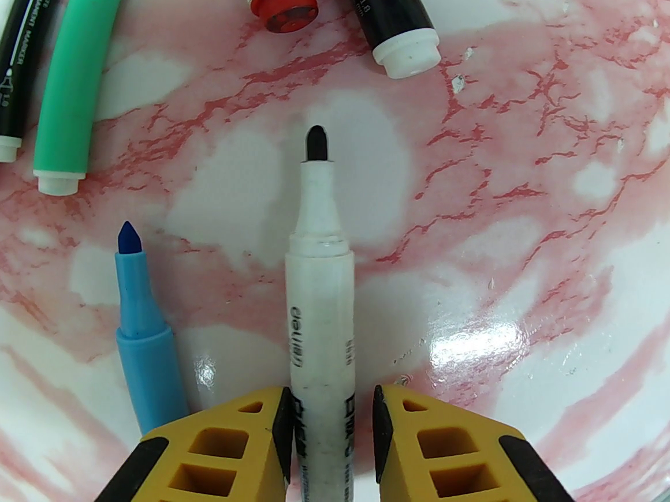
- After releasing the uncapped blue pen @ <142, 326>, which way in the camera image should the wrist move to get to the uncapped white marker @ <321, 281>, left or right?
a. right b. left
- a
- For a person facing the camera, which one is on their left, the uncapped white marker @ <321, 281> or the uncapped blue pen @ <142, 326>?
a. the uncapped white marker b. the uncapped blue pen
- a
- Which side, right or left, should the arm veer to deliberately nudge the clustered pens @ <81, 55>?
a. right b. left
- b
